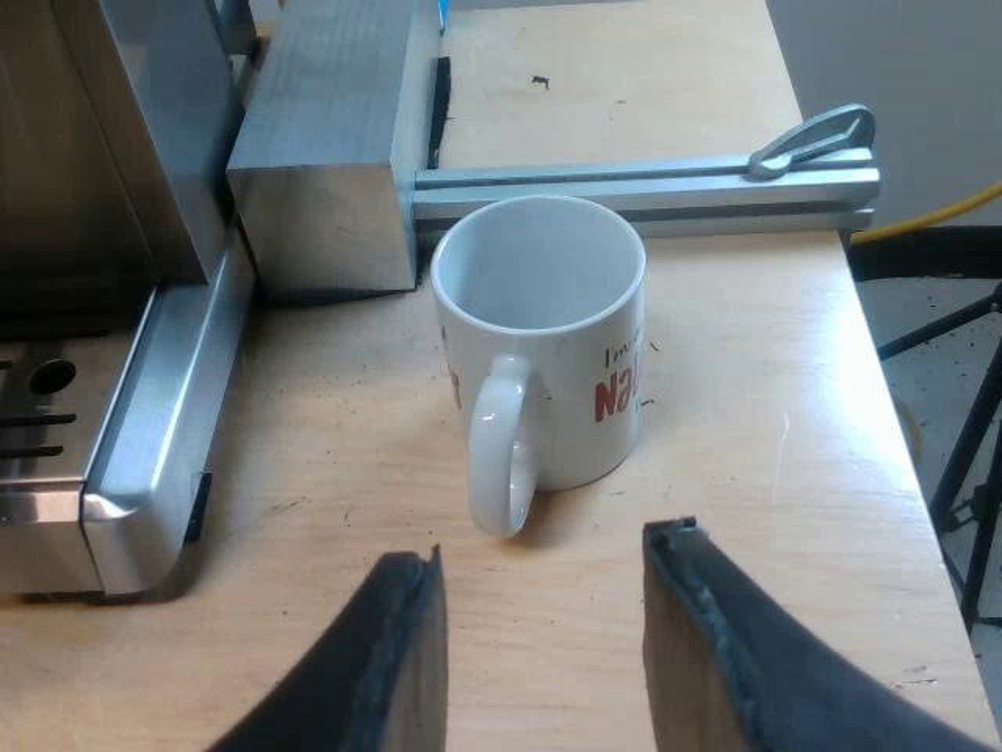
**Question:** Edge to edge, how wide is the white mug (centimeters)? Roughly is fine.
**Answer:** approximately 8 cm

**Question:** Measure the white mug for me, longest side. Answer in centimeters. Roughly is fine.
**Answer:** approximately 12 cm

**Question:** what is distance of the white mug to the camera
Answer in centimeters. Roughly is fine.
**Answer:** approximately 34 cm

